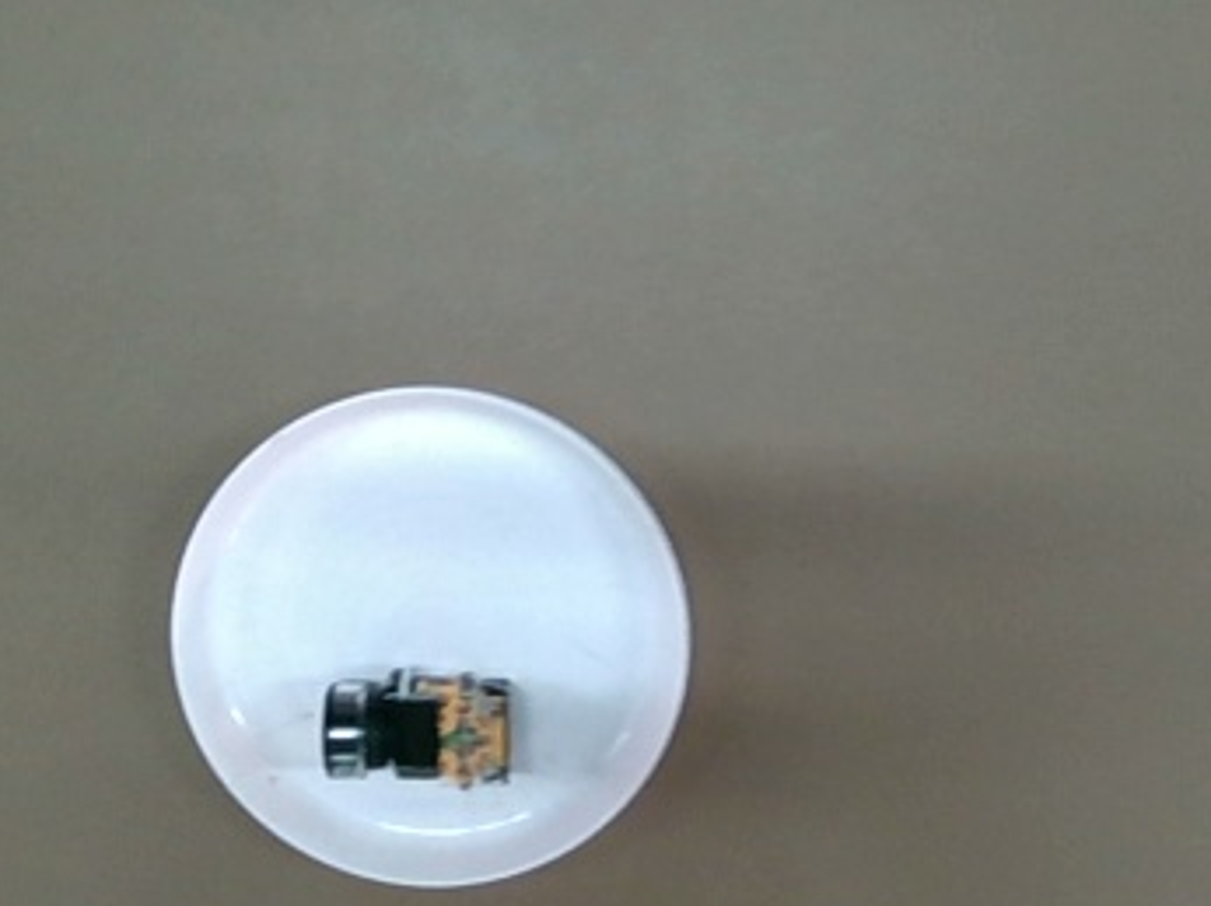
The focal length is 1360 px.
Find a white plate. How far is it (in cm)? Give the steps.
Location: (439, 529)
Endpoints: (173, 638), (687, 638)
Size in pixels = 687 - 173 = 514 px
True size ≈ 18.5 cm
Distance = focal length · true size / size in pixels = 1360 · 18.5 / 514 = 48.9 cm
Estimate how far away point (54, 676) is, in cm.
50.8
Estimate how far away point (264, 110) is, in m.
0.466
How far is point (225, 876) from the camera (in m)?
0.523
